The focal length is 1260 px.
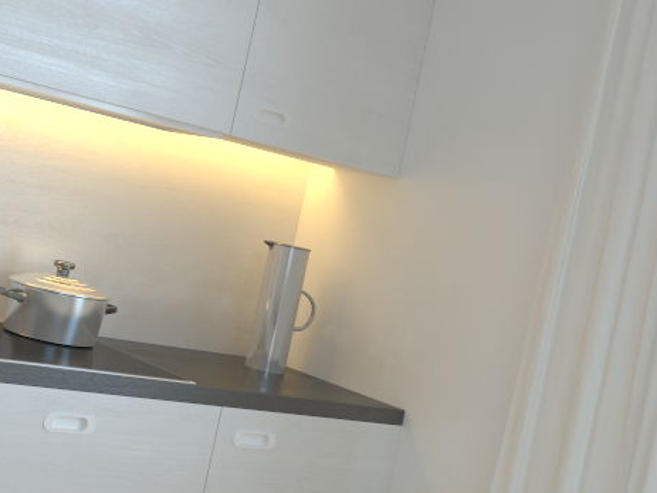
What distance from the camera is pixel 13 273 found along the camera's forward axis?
10.7ft

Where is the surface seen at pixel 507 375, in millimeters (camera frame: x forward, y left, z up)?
(3181, -431, -309)

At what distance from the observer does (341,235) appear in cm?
370

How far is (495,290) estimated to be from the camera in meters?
3.24

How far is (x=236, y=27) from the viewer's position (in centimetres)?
313

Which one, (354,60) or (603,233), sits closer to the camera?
(603,233)

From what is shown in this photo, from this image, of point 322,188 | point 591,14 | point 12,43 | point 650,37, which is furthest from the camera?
point 322,188

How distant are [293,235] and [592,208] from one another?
1126 mm

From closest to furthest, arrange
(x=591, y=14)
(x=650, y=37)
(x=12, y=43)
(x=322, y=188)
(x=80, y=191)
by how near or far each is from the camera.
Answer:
(x=12, y=43) → (x=650, y=37) → (x=591, y=14) → (x=80, y=191) → (x=322, y=188)

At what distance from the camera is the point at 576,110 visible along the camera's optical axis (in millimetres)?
3131

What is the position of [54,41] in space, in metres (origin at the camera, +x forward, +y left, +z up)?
(2.81, 0.63, 0.46)

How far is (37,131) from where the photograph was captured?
10.6 feet

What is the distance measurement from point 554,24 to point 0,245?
153 cm

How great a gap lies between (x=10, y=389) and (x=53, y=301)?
0.43 meters

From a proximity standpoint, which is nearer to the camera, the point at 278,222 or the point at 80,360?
the point at 80,360

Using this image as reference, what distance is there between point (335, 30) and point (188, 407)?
1.08m

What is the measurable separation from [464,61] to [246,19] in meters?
0.65

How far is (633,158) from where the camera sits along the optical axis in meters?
2.90

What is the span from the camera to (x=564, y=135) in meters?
3.15

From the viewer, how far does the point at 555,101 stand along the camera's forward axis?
3.18 metres

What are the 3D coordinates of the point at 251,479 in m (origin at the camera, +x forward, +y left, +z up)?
(3.11, 0.19, -0.56)

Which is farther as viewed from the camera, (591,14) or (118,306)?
(118,306)

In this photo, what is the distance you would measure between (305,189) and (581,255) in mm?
1096
